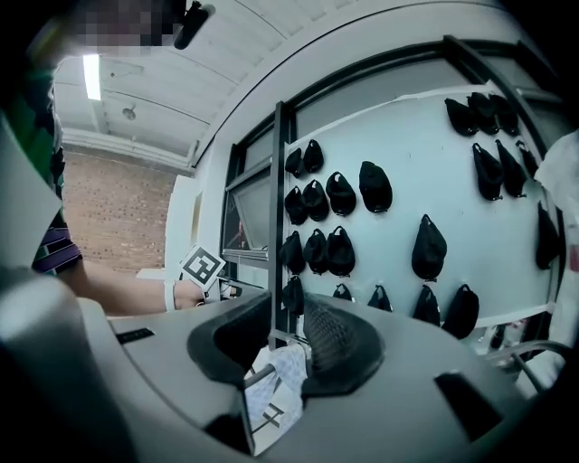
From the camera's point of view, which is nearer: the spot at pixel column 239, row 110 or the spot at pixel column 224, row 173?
The spot at pixel column 239, row 110

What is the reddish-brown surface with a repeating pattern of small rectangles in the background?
It is a brick wall.

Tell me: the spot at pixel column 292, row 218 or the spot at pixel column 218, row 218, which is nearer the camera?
The spot at pixel column 292, row 218

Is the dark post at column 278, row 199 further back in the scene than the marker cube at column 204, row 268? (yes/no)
Yes

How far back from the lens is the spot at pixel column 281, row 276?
About 0.894 m

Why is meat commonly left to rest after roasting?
Resting allows the juices to redistribute, so that less liquid is lost when the meat is carved.

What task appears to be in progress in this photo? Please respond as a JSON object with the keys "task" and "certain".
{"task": "handling items with a gripper near a pale board, possibly as a demonstration", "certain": false}

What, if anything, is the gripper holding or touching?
A pale, patterned item with black markings is visible between the dark jaws, but it is not clear whether the gripper is actually holding it.

